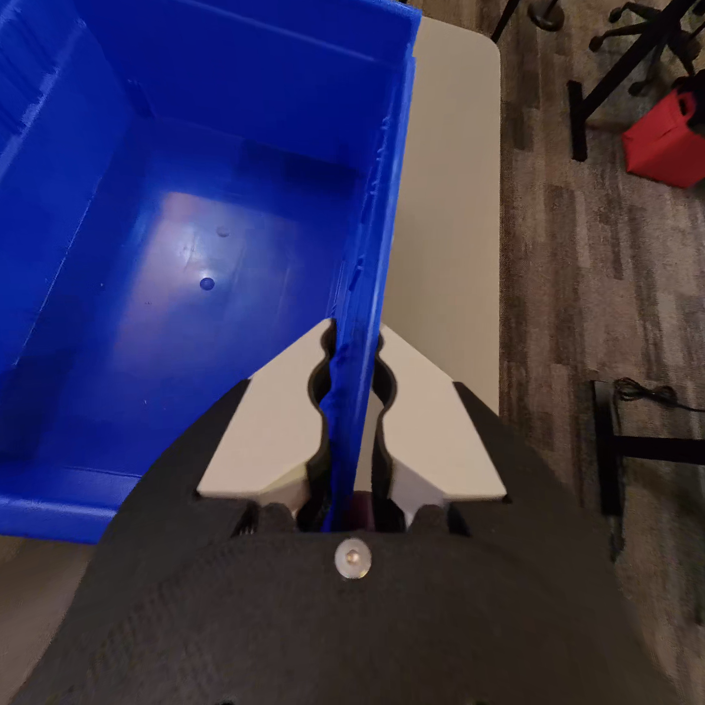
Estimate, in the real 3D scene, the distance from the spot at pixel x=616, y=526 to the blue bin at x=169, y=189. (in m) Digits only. 1.832
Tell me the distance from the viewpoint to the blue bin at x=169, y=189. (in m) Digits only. 0.226
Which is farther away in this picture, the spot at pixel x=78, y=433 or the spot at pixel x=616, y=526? spot at pixel x=616, y=526
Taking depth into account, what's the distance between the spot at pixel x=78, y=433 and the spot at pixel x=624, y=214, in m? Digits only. 2.372
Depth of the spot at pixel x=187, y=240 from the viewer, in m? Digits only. 0.219
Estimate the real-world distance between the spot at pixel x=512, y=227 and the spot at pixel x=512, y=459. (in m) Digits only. 1.754
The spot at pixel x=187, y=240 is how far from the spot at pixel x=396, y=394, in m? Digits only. 0.209
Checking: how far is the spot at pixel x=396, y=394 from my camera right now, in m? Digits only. 0.090
